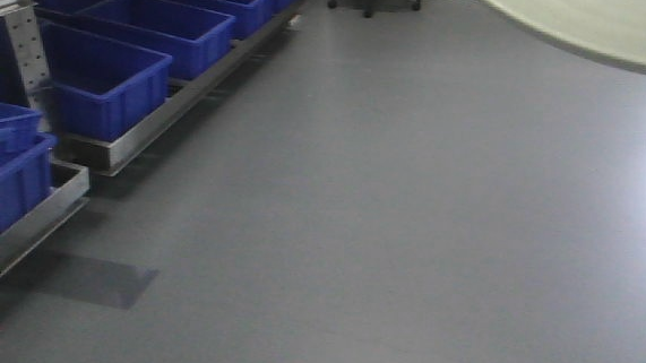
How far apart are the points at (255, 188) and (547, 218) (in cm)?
88.9
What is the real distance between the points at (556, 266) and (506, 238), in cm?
15.4
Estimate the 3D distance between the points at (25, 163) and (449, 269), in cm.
103.5
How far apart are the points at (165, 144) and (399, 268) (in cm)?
113.1
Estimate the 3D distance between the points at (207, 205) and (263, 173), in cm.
22.2
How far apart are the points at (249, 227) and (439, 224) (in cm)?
54.2
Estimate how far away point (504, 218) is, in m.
1.61
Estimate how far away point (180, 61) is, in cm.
202.3
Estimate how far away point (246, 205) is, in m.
1.72
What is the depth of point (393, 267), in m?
1.43
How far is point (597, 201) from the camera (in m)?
1.64
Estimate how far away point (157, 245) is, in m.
1.54
